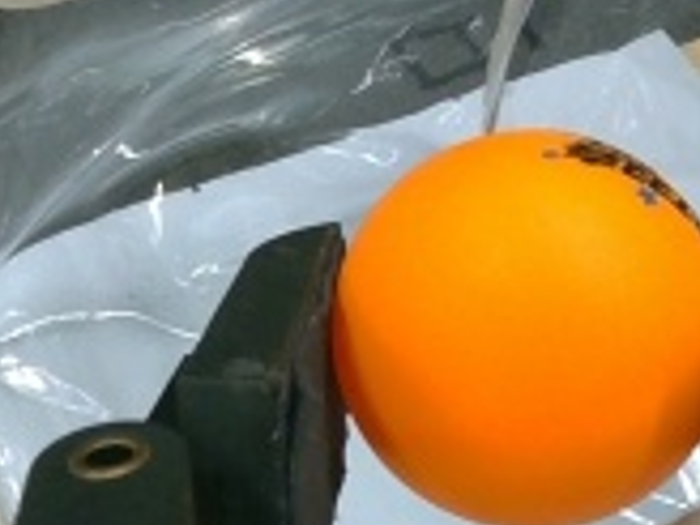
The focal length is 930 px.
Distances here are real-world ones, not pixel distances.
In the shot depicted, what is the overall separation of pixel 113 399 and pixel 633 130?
0.255 m

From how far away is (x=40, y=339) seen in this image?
0.356m

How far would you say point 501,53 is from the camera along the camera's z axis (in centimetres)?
33.0

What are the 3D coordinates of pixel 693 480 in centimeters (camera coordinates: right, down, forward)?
(12.6, 8.0, 32.9)

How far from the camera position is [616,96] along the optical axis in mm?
432

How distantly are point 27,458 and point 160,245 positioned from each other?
0.094 metres

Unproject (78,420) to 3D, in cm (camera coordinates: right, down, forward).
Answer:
(-9.4, 5.6, 33.9)

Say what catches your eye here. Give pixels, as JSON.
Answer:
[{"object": "orange ball", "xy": [527, 326]}]

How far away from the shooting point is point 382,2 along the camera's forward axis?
0.929 ft

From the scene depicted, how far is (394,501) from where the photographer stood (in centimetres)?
32.5

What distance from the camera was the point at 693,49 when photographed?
1.527 feet

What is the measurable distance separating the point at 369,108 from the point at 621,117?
4.92 inches

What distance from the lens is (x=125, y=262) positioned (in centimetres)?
37.2

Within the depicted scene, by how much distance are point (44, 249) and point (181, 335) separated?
0.216 ft

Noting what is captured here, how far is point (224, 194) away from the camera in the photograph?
390 mm
